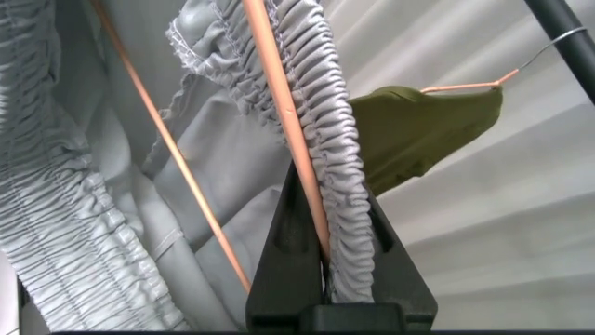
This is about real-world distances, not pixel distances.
A straight line from the spot at [448, 321] to the spot at [480, 319] would be 11 centimetres long.
Along the camera's viewing axis, the spot at [413, 193] is 108 centimetres out.
The camera is separated from the spot at [448, 321] by 100 centimetres.
The range from the camera to the spot at [490, 259] is 89 centimetres.
